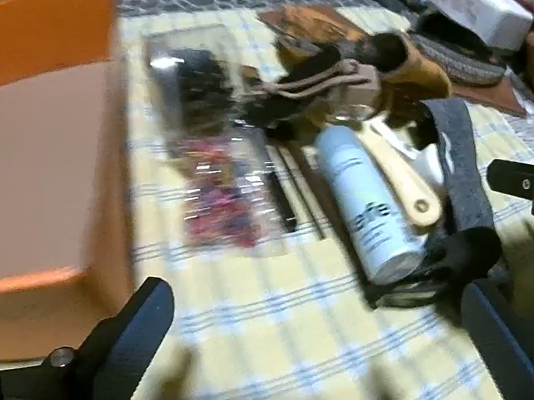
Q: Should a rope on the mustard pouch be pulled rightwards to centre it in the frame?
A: No.
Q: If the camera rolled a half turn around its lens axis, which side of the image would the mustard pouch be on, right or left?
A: Left.
